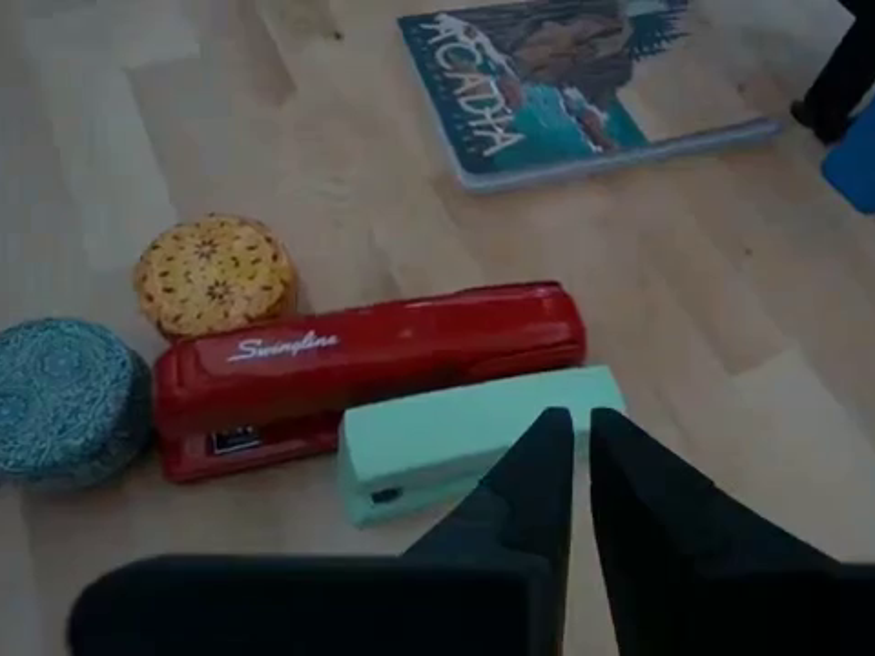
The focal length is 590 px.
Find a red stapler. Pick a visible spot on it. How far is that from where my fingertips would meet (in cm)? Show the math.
Where the fingertips would meet: pixel (583, 433), depth ≈ 10.9 cm
Red stapler: pixel (257, 385), depth ≈ 21.4 cm
Forward = object depth - fingertip depth = 21.4 - 10.9 = 10.5 cm
Right of the fingertips ≈ -10.8 cm
Down from the fingertips ≈ 0.1 cm
Total distance = sqrt(forward^2 + right^2 + down^2) = sqrt(10.5^2 + (-10.8)^2 + 0.1^2) = 15.1 cm
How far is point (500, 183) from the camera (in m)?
0.336
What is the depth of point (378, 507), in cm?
23.4
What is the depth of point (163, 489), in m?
0.241
